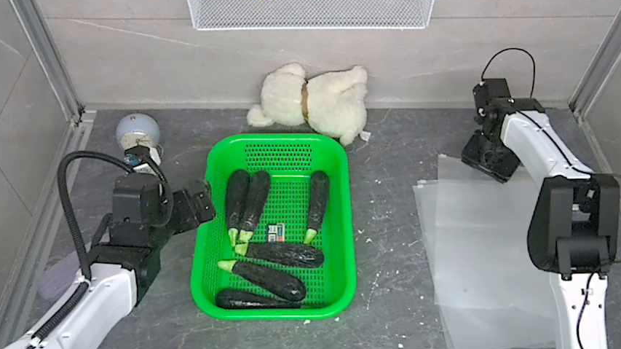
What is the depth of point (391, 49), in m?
1.163
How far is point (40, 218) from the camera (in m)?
1.104
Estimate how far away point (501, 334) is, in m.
0.889
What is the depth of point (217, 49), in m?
1.159
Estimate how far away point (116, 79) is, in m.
1.207
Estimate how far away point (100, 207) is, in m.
1.066
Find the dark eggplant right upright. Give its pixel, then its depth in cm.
(319, 181), 103.8 cm
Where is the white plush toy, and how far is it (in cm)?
(332, 104), 111.5 cm
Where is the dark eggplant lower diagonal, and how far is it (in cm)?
(261, 280), 91.7 cm
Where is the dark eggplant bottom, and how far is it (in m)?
(227, 299), 0.890 m
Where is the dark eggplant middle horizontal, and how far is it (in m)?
(298, 254), 0.938 m
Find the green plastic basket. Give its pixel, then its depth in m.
(293, 163), 1.090 m
